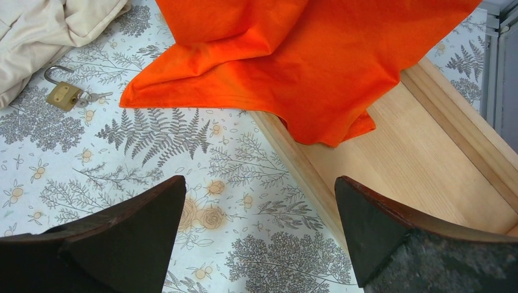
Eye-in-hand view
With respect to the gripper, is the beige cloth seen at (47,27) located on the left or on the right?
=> left
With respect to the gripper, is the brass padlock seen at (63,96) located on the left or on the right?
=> left
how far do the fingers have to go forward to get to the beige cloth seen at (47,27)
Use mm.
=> 272 millimetres
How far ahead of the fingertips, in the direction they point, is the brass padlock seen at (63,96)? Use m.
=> 0.209 metres
